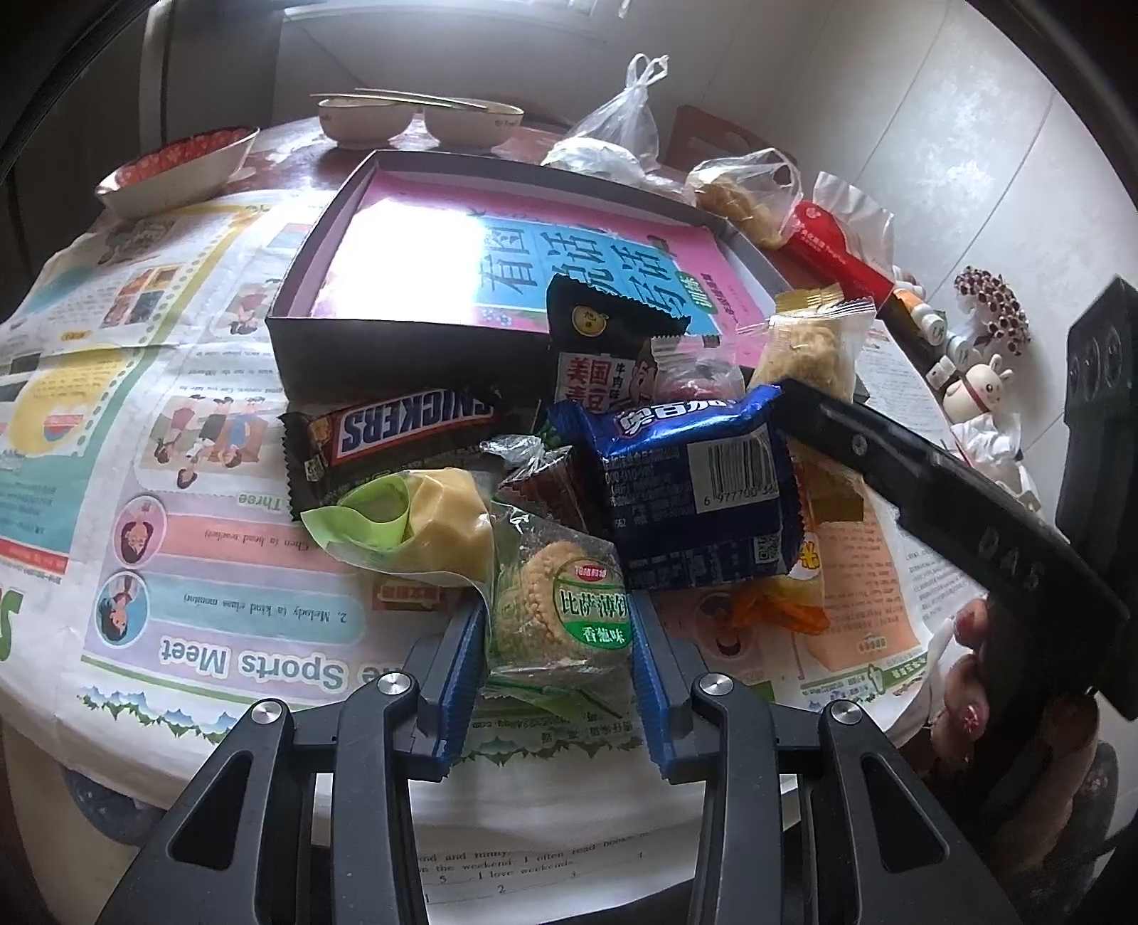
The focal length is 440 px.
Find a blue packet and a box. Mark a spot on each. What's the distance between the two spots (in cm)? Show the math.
Blue packet: at (697, 483), depth: about 11.6 cm
Box: at (417, 284), depth: about 19.2 cm
Difference in the image plane: about 14.7 cm
Depth difference = 19.2 - 11.6 = 7.6 cm
Straight-line distance = sqrt(difference in the image plane^2 + depth difference^2) = sqrt(14.7^2 + 7.6^2) = 16.5 cm
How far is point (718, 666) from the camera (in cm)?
13.9
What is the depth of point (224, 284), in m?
0.17
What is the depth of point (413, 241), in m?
0.21
